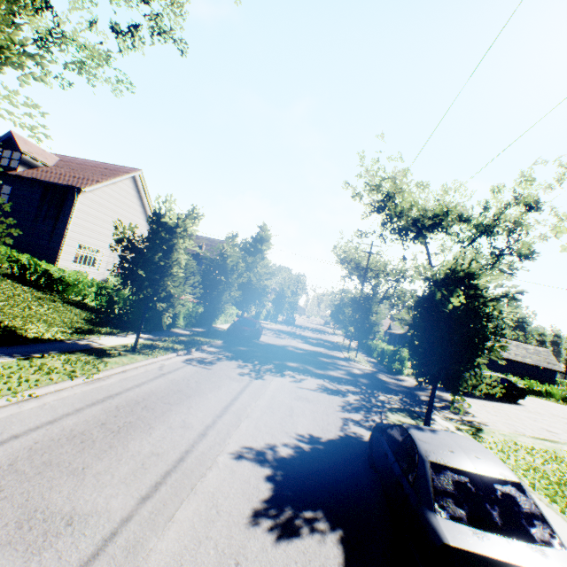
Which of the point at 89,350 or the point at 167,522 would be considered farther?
the point at 89,350

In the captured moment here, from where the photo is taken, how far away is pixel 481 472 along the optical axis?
416 cm

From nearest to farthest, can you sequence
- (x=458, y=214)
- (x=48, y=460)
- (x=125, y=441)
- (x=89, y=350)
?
(x=48, y=460)
(x=125, y=441)
(x=89, y=350)
(x=458, y=214)

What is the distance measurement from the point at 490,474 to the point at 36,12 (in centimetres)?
1983

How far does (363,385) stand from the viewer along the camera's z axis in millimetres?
15656

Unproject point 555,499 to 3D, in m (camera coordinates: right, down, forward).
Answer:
(7.19, 5.70, 7.48)

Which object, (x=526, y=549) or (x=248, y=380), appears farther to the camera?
(x=248, y=380)

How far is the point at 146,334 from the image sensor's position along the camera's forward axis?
15.1 metres

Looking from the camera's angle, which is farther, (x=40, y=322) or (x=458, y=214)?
(x=458, y=214)

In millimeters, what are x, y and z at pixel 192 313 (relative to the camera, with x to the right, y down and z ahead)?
(-6611, 2161, 20641)

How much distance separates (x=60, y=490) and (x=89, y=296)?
1666cm

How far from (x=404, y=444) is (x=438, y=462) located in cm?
94

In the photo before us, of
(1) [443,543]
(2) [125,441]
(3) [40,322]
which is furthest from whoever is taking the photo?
(3) [40,322]

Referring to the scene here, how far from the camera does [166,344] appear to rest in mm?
13797

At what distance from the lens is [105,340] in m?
12.0

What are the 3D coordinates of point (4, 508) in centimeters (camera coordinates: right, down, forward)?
(-351, 283, 357)

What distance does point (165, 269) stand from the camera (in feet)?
37.6

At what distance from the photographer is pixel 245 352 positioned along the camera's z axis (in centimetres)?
1730

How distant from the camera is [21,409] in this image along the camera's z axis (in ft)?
18.9

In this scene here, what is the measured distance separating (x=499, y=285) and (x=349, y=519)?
7769mm

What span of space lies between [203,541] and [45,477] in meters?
2.56

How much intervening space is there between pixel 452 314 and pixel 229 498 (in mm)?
7310

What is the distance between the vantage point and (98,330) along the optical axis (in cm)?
1307
